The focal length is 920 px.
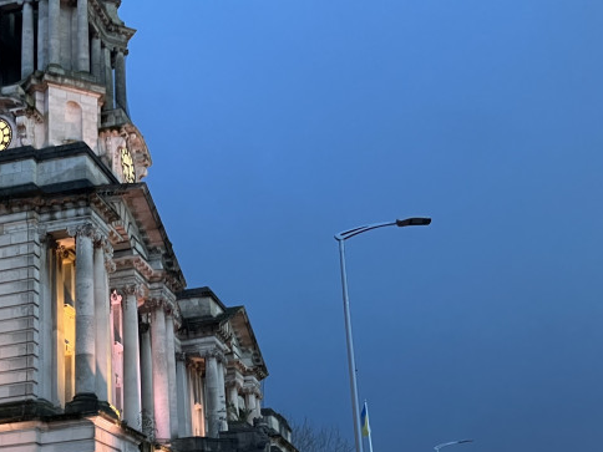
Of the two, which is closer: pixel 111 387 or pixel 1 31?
pixel 111 387

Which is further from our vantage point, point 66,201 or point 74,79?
point 74,79

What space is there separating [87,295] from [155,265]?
11555 millimetres

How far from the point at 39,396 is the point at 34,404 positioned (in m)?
0.69

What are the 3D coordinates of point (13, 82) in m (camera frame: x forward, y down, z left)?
(50.66, -8.00, 16.03)

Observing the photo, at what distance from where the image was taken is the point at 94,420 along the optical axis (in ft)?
105

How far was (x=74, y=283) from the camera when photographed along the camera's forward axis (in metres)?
37.7

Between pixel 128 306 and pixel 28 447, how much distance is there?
401 inches

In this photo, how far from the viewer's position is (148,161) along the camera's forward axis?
54.6 meters

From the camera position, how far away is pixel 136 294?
134 ft

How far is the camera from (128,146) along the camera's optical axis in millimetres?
50800

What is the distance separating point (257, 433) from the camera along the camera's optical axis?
49.0 meters

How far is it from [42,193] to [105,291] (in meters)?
4.64

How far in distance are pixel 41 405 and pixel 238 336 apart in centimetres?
3165

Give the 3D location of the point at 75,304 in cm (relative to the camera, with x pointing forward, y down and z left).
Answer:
(3588, 310, 899)

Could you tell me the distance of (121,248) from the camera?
40.7 m

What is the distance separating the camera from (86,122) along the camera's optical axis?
45.1 meters

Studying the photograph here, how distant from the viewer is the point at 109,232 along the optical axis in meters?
37.6

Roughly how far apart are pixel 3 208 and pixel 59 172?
2712 mm

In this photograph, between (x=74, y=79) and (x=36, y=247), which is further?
(x=74, y=79)

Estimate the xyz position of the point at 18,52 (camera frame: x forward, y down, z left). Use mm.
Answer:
(51741, -9825, 16046)
